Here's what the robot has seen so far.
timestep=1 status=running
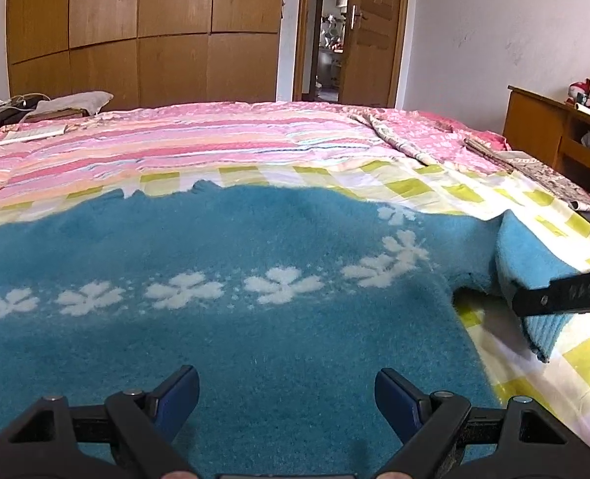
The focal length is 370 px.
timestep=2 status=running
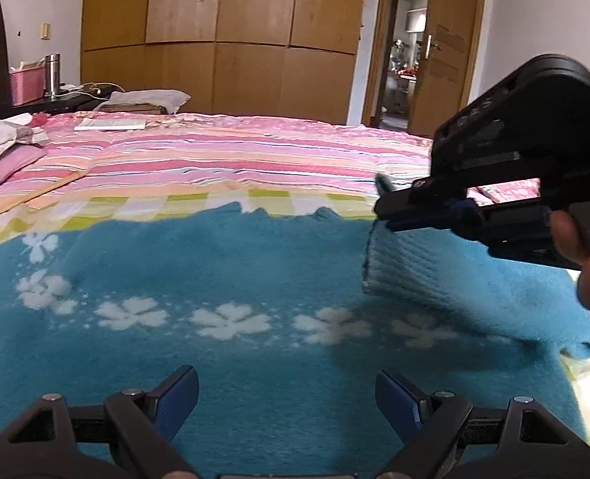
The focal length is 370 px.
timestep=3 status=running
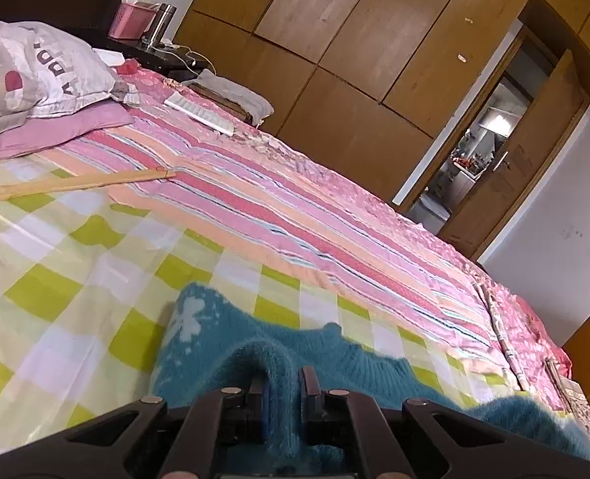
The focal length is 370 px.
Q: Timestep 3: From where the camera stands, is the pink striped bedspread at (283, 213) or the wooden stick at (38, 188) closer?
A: The wooden stick.
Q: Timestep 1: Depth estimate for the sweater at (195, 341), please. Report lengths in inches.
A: ~8.0 inches.
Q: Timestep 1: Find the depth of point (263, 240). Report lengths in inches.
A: ~12.0 inches.
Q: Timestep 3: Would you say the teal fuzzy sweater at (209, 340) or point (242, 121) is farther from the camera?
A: Point (242, 121).
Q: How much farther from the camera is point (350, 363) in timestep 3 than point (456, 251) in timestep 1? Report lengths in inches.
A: 2.6 inches.
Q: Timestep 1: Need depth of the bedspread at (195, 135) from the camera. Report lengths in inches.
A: ~27.8 inches.
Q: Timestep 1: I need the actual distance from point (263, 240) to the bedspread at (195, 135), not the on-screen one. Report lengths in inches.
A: ~19.2 inches.
